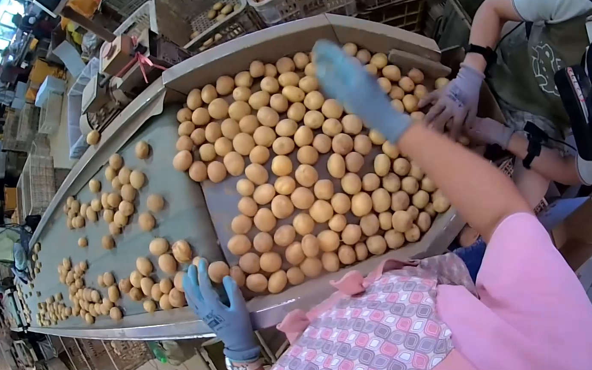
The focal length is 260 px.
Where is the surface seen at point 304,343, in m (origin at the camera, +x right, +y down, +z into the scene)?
(0.007, 0.200, 0.290)

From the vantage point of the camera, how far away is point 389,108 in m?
0.346

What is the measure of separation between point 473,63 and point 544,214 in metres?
0.982

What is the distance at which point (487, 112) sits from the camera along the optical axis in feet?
2.133

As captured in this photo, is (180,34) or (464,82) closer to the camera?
(464,82)

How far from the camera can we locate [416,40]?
497mm

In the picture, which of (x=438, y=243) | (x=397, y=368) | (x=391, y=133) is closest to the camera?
(x=397, y=368)

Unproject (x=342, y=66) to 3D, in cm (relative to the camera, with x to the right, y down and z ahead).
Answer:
(6.4, -17.5, 35.2)

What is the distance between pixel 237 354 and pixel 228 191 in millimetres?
340

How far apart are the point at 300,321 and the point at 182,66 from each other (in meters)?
0.563

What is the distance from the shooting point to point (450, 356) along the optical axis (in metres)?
0.149

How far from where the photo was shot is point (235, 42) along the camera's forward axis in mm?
513

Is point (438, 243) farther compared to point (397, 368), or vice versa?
point (438, 243)

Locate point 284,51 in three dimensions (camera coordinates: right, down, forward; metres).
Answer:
(-0.031, -0.313, 0.559)

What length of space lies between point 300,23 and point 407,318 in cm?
58.4

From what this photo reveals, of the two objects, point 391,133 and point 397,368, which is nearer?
point 397,368

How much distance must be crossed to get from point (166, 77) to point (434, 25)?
1.097 m

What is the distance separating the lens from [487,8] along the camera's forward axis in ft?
1.197

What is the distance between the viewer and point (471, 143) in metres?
0.529

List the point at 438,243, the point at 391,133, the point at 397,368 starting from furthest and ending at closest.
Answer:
the point at 438,243 → the point at 391,133 → the point at 397,368

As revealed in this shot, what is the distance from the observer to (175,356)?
1.084 meters

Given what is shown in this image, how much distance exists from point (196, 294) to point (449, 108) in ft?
2.084

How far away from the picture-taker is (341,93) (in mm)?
360
